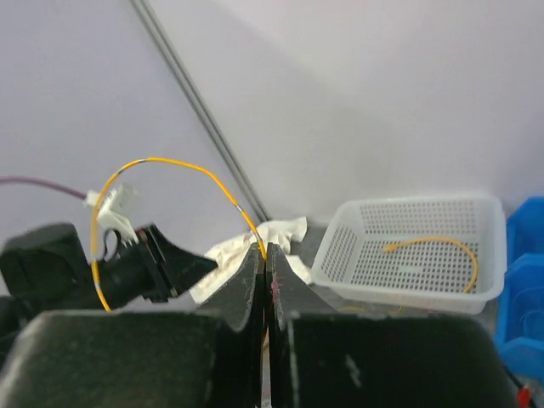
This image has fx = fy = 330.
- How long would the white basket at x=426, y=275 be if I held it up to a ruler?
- 13.8 inches end to end.
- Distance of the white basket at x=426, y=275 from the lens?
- I'd estimate 27.6 inches.
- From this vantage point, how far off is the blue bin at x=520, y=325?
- Approximately 21.6 inches.
